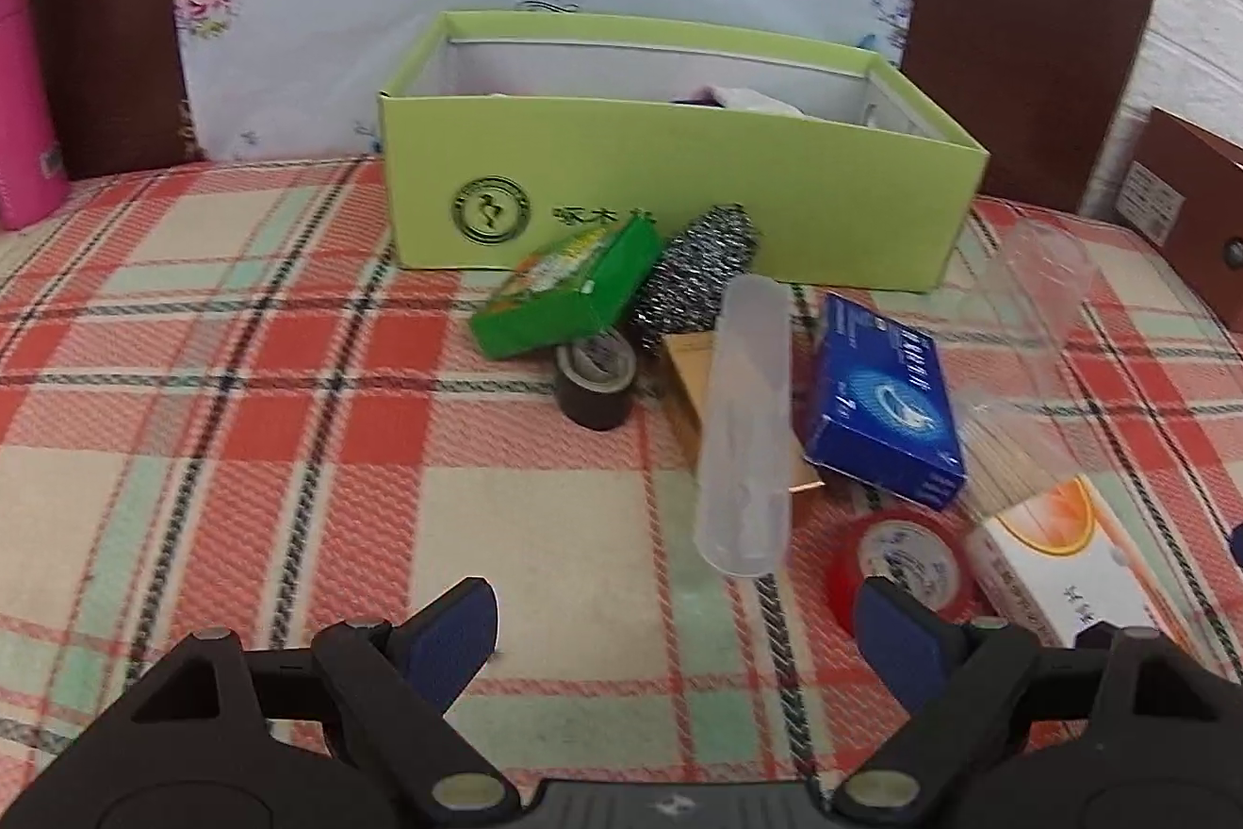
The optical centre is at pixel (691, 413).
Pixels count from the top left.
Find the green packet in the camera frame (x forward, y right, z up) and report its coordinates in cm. 23.8, -3.5, 4.4
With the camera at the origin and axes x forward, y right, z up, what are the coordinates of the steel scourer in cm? 27.7, 1.0, 5.7
